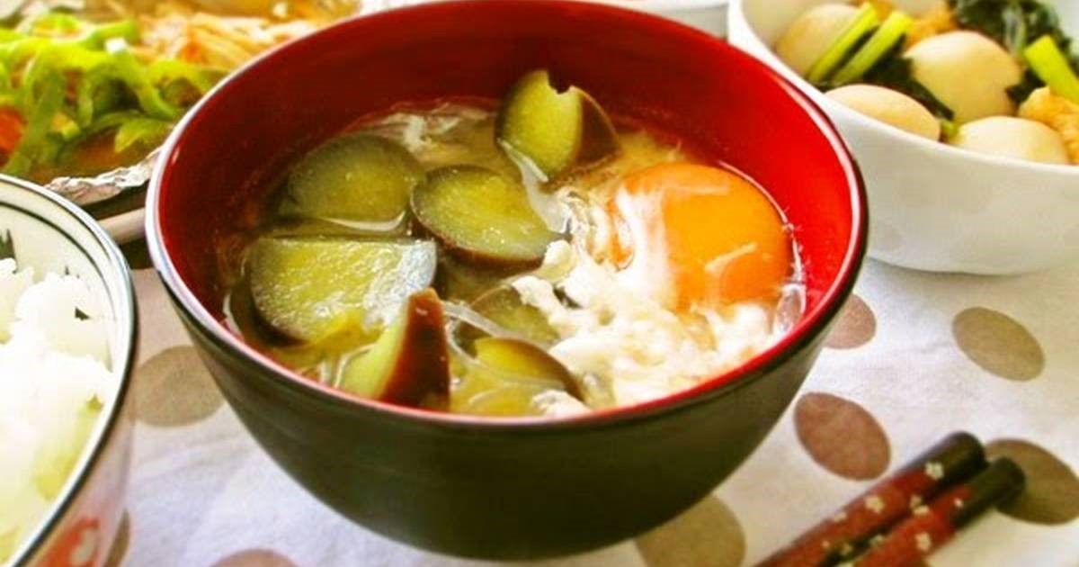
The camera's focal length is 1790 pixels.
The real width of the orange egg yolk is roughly 34 mm.
